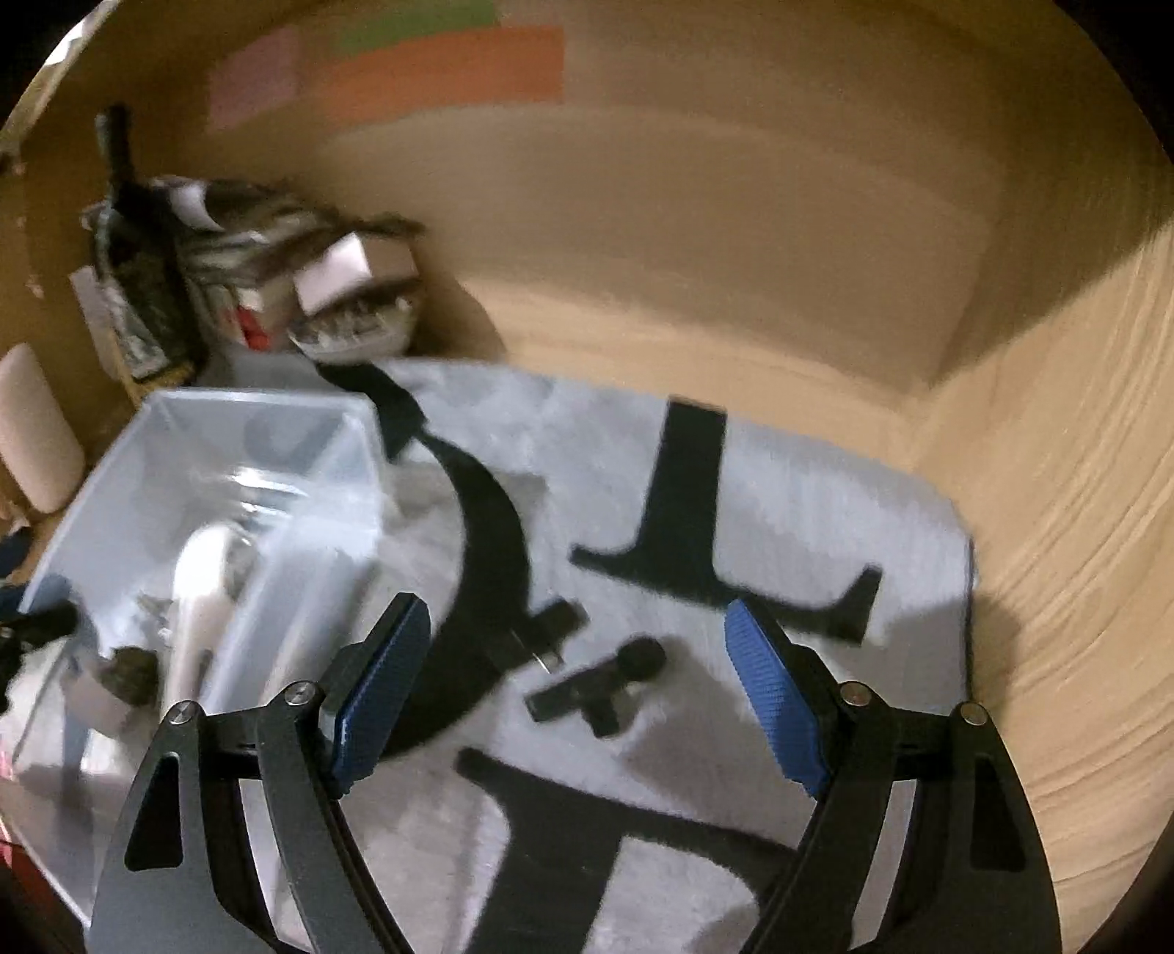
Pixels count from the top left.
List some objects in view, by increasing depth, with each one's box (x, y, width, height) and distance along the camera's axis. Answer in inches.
1. black plastic part: [525, 636, 142, 102], 7.0 in
2. black plastic part: [484, 598, 104, 76], 7.6 in
3. gray cloth: [343, 361, 628, 593], 9.6 in
4. white box: [294, 233, 124, 83], 10.4 in

